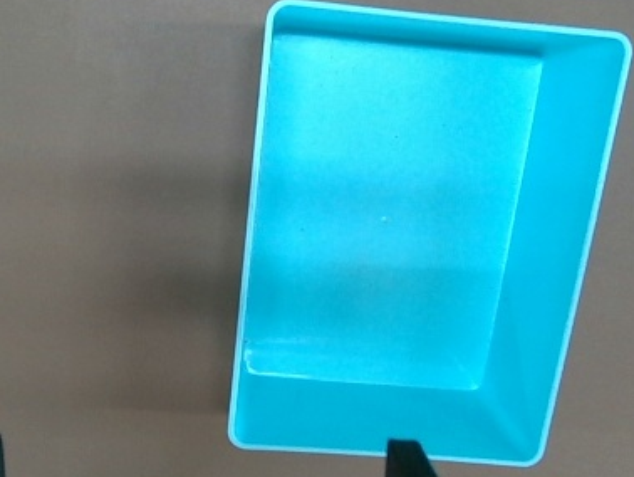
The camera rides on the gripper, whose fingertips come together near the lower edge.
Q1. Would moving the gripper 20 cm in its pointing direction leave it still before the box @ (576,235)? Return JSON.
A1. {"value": true}

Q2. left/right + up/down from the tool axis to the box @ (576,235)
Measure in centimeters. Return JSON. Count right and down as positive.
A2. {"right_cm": 25.1, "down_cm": -1.3}

